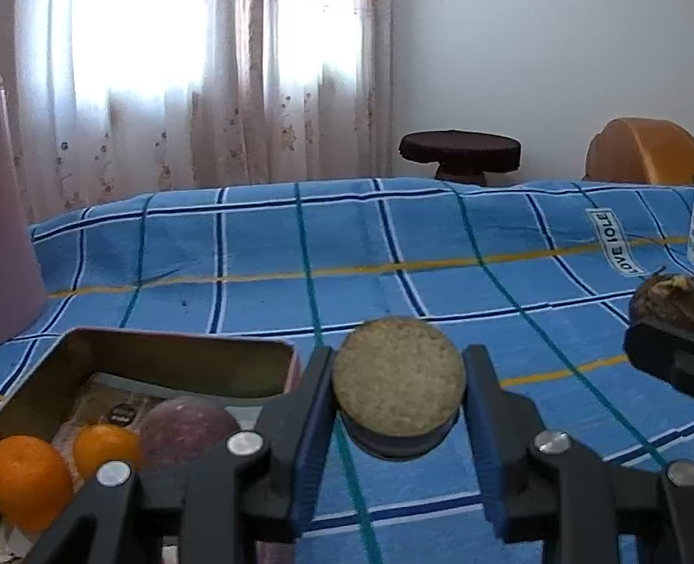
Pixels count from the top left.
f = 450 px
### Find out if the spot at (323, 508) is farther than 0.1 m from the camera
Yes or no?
yes

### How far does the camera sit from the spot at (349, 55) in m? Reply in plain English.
Somewhere near 1.97 m.

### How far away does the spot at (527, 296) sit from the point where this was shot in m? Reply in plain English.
I'd estimate 0.34 m.

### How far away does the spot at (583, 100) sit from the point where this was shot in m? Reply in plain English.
It's roughly 2.06 m from the lens.

